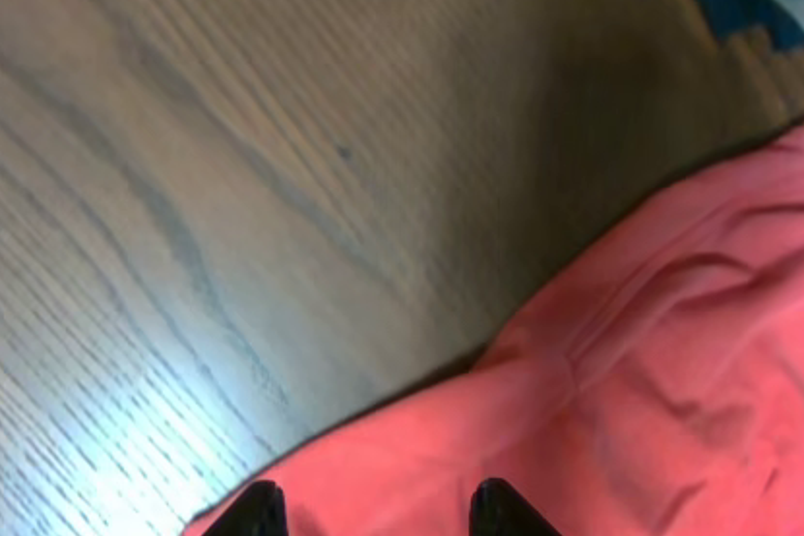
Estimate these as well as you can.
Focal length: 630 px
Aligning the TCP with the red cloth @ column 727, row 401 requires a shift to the right.
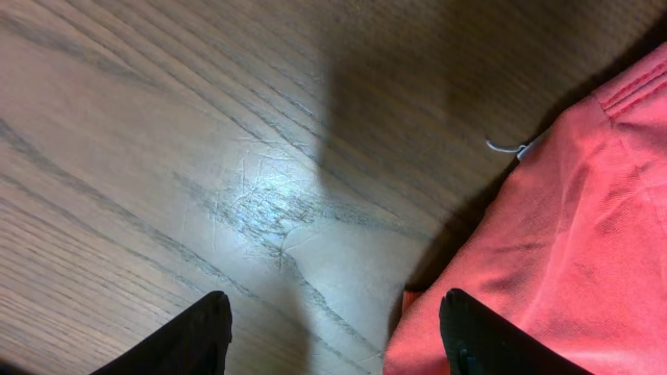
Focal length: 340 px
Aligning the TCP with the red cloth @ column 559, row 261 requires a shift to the right.
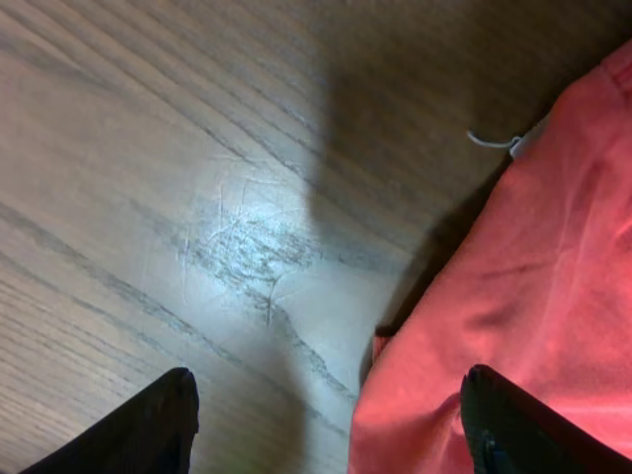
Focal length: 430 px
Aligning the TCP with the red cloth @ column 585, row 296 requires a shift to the right.
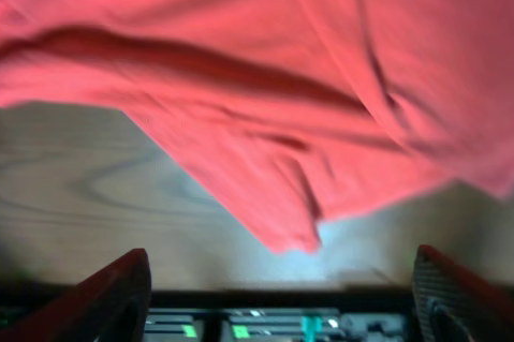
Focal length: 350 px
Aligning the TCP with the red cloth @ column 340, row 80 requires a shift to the right.
